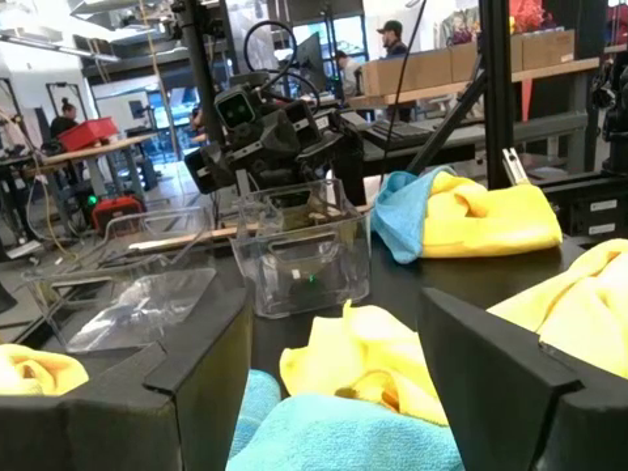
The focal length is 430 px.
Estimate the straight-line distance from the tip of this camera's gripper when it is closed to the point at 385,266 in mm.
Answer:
490

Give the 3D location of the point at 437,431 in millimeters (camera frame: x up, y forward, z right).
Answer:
(-109, 236, 69)

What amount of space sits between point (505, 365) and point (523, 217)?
0.57 m

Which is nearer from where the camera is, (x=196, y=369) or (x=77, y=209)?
(x=196, y=369)

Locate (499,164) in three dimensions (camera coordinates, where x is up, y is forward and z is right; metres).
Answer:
(0.123, 0.738, 0.318)

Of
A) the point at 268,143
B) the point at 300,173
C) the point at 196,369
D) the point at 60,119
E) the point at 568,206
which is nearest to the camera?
the point at 196,369

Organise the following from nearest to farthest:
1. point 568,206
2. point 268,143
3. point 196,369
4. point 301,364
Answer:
point 196,369, point 301,364, point 268,143, point 568,206

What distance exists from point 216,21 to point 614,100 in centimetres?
95.4

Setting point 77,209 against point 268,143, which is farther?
point 77,209

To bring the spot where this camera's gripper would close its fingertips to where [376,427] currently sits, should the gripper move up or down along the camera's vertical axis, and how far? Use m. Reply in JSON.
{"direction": "down", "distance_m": 0.085}

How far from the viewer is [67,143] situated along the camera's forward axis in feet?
15.14

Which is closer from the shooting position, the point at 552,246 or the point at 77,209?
the point at 552,246

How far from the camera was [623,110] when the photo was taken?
0.72m

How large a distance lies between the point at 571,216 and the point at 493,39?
1.114 feet

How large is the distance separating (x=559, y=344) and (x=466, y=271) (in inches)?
8.24

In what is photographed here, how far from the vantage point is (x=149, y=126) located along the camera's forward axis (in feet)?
17.03

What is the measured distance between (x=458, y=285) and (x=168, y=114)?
16.836 feet

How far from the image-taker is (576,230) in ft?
2.54

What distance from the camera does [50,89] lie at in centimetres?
507.4

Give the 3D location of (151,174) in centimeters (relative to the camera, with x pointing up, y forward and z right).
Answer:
(74.1, 510.5, -198.9)

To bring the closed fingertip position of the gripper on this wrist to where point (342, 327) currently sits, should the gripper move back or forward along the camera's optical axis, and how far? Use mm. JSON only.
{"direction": "forward", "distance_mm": 260}

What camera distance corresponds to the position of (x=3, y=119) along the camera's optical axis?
4.16 m

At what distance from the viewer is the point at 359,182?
116.1 centimetres

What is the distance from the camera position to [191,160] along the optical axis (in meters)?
0.58

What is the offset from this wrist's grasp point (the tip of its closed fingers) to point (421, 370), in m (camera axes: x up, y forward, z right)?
(-0.068, 0.167, 0.063)

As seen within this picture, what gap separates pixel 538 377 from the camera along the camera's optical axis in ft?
0.20

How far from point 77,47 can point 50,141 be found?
1.51 metres
